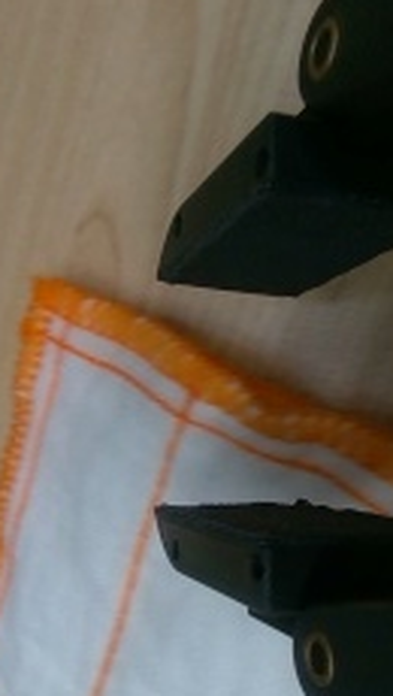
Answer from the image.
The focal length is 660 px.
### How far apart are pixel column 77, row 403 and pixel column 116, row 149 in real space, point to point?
5.2 cm

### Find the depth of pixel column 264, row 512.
8.7 cm

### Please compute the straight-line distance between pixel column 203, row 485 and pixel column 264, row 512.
3.9 cm

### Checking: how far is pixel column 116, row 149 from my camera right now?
14.0 cm

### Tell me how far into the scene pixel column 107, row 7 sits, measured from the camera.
14.1 cm

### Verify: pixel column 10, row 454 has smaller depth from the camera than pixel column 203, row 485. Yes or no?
no

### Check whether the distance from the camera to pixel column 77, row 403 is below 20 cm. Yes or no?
yes

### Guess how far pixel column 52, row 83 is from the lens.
14.8 cm

